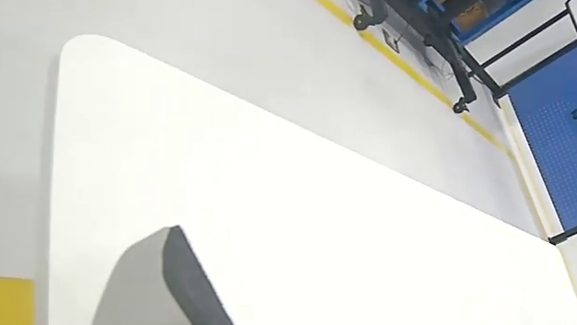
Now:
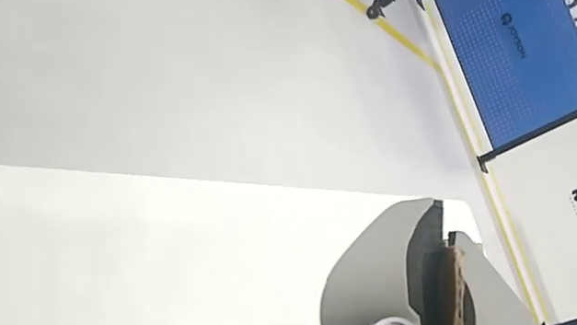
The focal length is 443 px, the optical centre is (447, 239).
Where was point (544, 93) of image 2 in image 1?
out of view
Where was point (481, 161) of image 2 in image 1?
[552, 242]
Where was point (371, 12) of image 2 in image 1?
[457, 108]
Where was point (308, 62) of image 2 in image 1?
[407, 144]
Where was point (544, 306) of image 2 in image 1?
out of view
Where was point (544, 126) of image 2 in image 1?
out of view
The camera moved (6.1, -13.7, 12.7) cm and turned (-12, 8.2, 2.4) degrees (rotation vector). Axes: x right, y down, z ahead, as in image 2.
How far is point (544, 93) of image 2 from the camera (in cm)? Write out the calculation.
In image 1: out of view, so can't triangulate
Estimated depth ≈ 339.1 cm
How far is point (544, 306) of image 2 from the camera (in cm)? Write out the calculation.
In image 1: out of view, so can't triangulate
Estimated depth ≈ 347.2 cm
